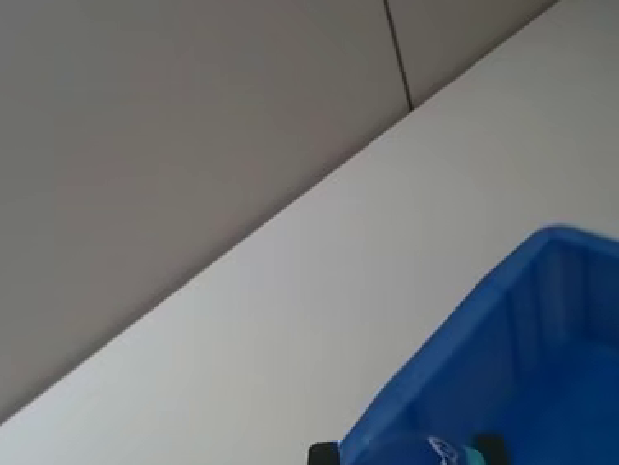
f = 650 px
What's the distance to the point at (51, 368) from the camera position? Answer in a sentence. It's roughly 45.6 centimeters from the lens.
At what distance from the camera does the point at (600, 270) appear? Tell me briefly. 29.9 centimeters or so.
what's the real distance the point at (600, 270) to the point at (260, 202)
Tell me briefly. 30.2 centimeters
